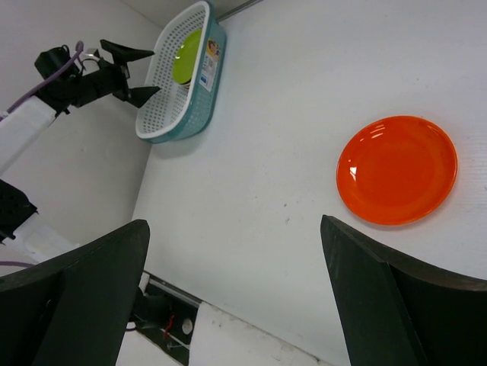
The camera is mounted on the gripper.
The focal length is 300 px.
Question: How far to the side of the end effector does the orange plate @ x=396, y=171 lie?
Answer: right by 8.1 inches

Question: Would the hand remain short of the orange plate following a 10 inches forward move along its axis?
Answer: no

